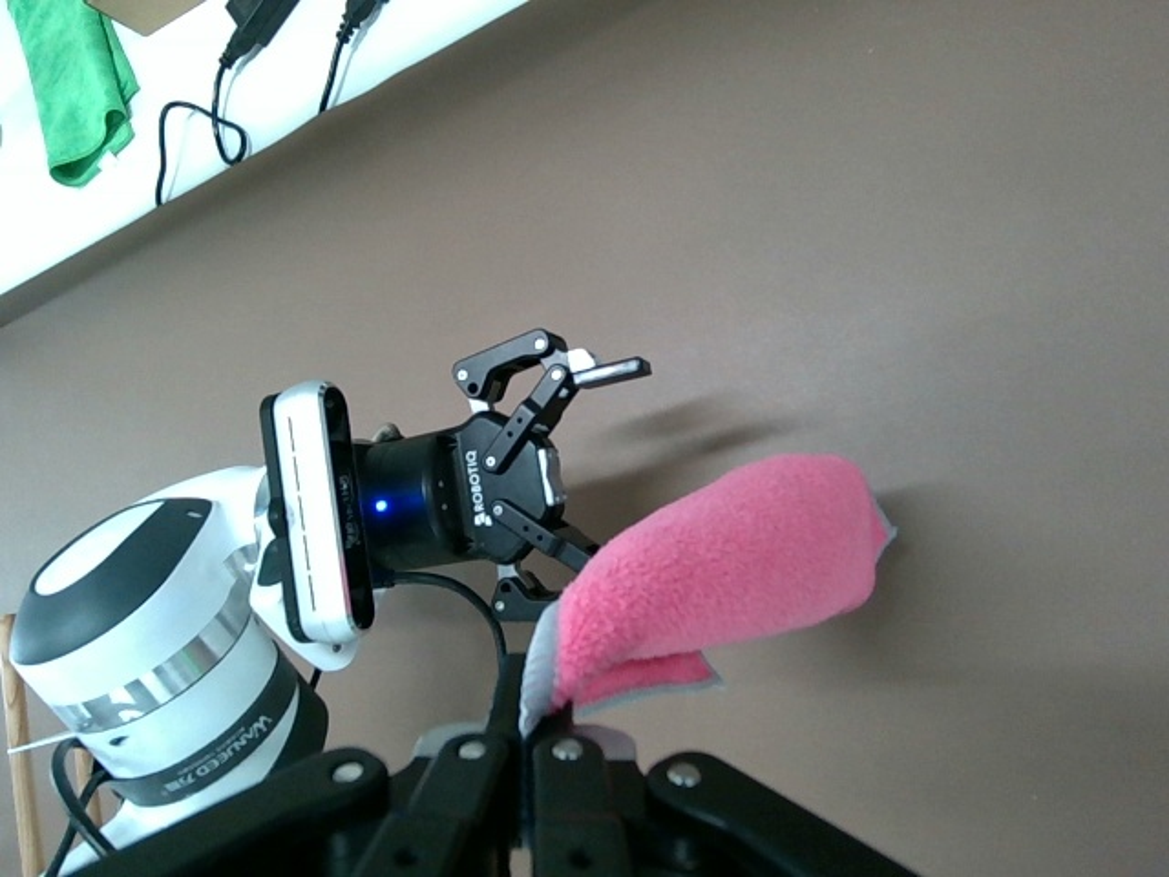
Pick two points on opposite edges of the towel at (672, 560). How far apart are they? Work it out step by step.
Physical size: about 3.4 cm
Edges: (650, 515), (715, 646)
Size in pixels = sqrt((715 - 650)^2 + (646 - 515)^2) = 146 px
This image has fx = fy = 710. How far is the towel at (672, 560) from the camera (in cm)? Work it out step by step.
Distance from the camera = focal length * physical size / size in pixels = 710 * 3.4 / 146 = 16.5 cm
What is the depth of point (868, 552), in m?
0.205
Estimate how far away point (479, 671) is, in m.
0.587
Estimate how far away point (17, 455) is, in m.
0.919
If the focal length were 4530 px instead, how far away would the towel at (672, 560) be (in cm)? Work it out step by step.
Distance from the camera = focal length * physical size / size in pixels = 4530 * 3.4 / 146 = 105.5 cm
